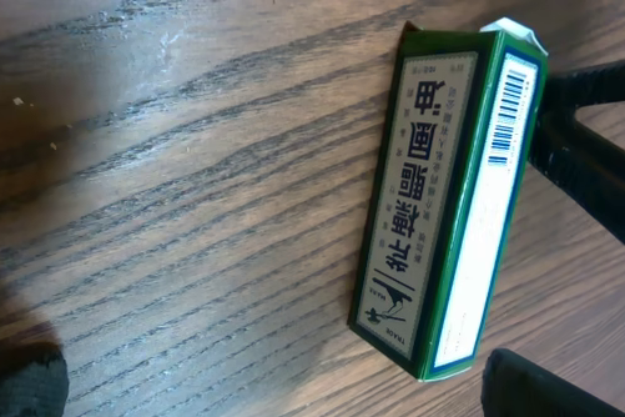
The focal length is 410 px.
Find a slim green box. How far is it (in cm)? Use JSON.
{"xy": [469, 75], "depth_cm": 10.0}
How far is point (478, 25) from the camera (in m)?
0.130
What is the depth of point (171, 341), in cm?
11.0
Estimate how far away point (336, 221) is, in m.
0.125
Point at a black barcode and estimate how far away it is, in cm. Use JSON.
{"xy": [510, 89], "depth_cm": 10.0}
